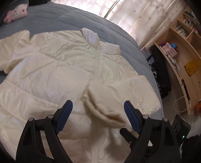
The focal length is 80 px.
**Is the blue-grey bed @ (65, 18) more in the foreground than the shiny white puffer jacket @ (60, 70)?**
no

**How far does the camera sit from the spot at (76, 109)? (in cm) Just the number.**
18.4

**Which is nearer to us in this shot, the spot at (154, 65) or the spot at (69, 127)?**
spot at (69, 127)

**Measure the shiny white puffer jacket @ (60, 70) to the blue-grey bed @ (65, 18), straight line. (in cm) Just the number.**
50.3

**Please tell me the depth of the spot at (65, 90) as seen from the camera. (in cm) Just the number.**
19.2

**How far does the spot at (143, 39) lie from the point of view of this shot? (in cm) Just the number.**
143.9

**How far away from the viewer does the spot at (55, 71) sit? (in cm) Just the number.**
20.0

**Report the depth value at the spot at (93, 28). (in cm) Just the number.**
52.0

